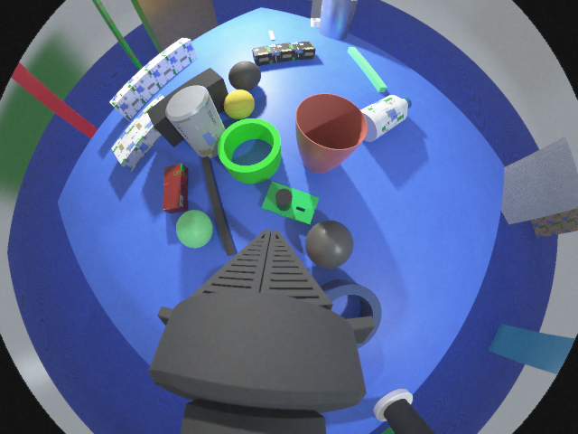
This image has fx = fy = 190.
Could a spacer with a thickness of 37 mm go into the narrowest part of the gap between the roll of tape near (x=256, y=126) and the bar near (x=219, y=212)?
No.
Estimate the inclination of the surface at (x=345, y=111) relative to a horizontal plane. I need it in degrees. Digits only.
86
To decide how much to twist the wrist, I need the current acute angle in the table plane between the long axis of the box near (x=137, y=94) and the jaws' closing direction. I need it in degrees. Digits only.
54
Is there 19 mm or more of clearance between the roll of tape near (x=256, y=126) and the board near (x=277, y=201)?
No.
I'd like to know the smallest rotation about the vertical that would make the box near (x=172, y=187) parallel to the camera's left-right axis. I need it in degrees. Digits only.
82
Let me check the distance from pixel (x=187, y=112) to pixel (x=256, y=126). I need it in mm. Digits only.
116
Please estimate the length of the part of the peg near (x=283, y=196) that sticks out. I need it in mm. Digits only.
41
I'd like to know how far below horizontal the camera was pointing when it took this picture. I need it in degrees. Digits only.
80
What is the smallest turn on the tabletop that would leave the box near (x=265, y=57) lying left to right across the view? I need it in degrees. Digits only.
15
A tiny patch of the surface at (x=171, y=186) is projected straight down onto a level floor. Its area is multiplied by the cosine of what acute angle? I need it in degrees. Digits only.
0
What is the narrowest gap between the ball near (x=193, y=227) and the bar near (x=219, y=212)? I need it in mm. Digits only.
8
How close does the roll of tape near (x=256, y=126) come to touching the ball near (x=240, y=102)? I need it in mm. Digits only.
28
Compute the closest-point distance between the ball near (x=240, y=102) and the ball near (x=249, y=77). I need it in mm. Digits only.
19
